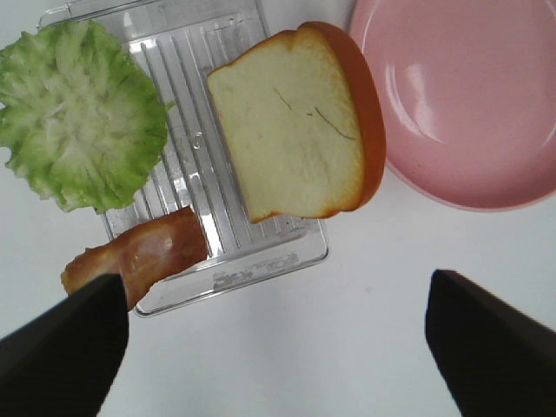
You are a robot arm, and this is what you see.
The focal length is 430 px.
When adding a border on one side to centre the bacon strip, which side is left without a border, right or left? Answer in JSON. Answer: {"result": "right"}
Which answer, left or right, is the true side of the gripper where the bacon strip sits in the camera view? Answer in JSON. Answer: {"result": "left"}
In a selfie-style mirrored version of this photo, is the plate at [464, 69] on the left side? Answer in JSON. Answer: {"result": "yes"}
